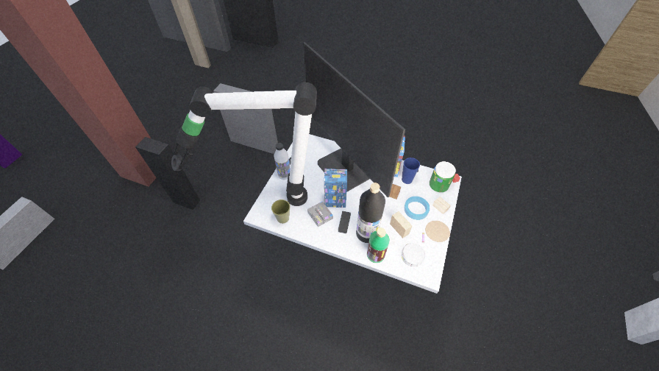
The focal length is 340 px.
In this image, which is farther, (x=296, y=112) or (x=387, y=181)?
(x=387, y=181)

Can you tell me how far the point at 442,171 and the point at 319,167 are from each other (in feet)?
1.745

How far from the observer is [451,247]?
2217 millimetres

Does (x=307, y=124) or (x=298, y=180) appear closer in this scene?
(x=307, y=124)

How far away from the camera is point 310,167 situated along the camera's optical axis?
5.029 ft

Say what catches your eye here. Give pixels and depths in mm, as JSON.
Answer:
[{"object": "bottle", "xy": [378, 246], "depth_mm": 1151}, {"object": "box", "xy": [335, 188], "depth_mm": 1293}, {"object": "coaster", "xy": [437, 231], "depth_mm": 1328}]

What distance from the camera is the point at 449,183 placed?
139.4 cm

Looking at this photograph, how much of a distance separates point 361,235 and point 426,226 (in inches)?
10.80

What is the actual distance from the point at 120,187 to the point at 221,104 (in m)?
1.935

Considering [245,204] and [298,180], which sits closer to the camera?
[298,180]

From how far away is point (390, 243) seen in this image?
129.0 cm

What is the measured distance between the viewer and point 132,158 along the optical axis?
230.9 centimetres

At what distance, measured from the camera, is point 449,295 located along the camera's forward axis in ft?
6.660

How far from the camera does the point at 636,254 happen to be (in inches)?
85.85

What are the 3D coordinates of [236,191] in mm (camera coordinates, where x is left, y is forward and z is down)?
(693, 2503, 41)

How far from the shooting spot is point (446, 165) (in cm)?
138.7

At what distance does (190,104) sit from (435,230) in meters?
1.000

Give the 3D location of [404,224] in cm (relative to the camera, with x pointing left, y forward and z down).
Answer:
(-28.3, 127.2, 14.9)
